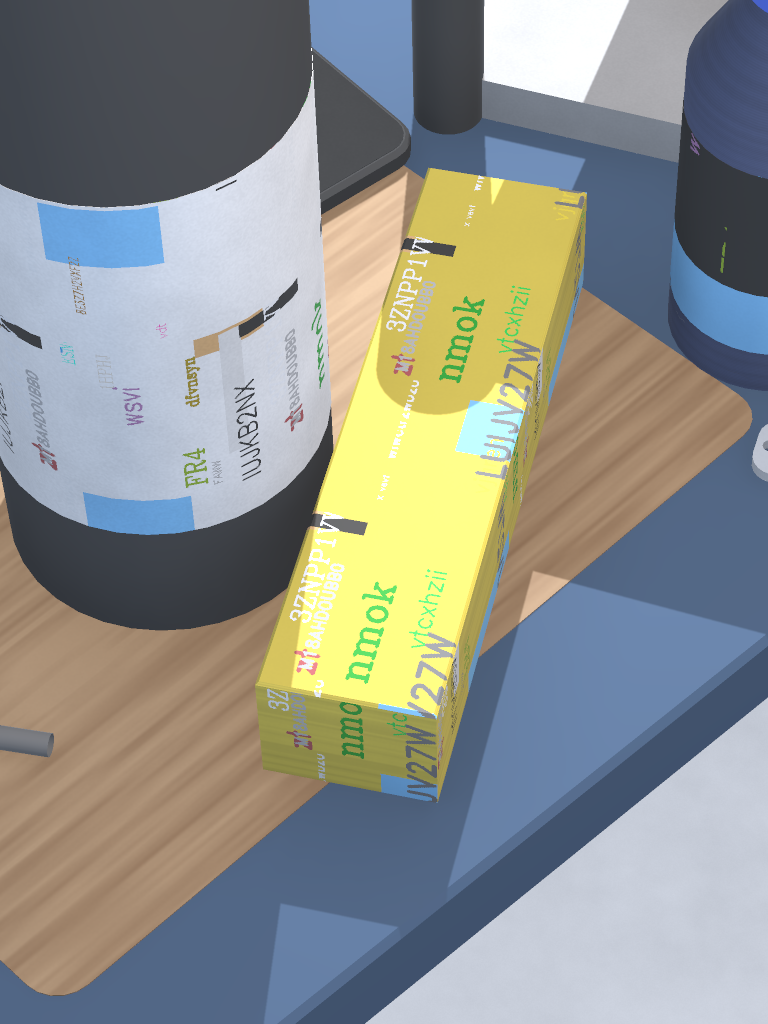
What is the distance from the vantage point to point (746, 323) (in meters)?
0.80

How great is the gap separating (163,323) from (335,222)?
190mm

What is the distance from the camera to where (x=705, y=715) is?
2.519 ft

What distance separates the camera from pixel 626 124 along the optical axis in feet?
2.87

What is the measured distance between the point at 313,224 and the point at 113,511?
3.56 inches

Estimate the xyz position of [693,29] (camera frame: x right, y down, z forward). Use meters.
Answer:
(0.093, -0.144, 0.893)

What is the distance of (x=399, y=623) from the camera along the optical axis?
0.73 m

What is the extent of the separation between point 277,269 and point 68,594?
127 millimetres

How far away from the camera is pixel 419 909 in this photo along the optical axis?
720 mm

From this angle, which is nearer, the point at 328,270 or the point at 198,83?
the point at 198,83

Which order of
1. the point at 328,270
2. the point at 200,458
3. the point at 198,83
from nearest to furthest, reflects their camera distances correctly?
the point at 198,83
the point at 200,458
the point at 328,270

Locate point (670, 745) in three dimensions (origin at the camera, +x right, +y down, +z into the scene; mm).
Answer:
(73, 60, 763)

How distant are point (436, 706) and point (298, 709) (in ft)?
0.11

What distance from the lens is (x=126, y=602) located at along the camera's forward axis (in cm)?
76.6

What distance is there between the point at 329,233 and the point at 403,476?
0.428 feet

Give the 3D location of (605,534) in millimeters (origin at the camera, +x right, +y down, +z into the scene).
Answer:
(59, 6, 791)

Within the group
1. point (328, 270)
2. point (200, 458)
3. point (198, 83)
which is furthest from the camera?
point (328, 270)

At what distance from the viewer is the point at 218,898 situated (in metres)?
0.72

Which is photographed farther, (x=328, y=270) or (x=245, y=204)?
(x=328, y=270)

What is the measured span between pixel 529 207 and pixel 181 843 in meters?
0.20

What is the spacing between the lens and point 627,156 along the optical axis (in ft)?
2.89

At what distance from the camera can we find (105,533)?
2.446ft
